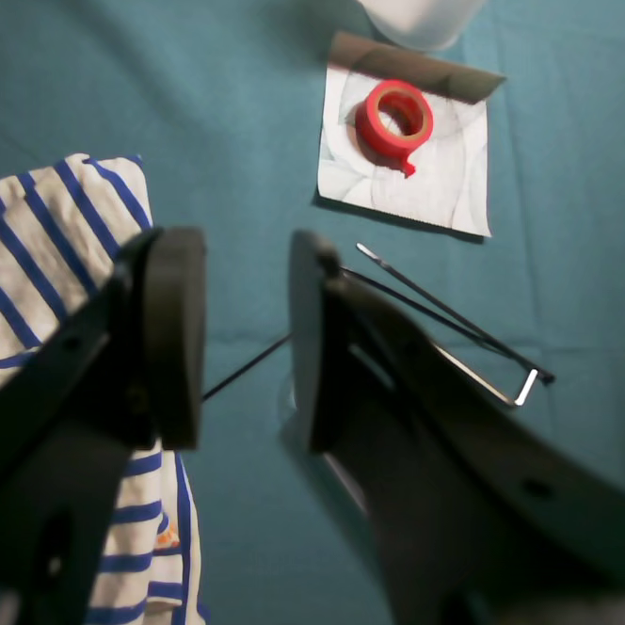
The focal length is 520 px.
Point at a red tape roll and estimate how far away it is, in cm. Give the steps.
Position in the image: (393, 97)
Edge pixels: (368, 96), (423, 142)
Apparent span = √((423 - 368)² + (142 - 96)²) = 72 px
Physical span ≈ 4.5 cm
Distance = focal length · physical span / apparent span = 520 · 4.5 / 72 = 32.5 cm
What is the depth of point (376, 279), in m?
0.309
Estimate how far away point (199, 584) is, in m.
0.225
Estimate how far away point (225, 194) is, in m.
0.293
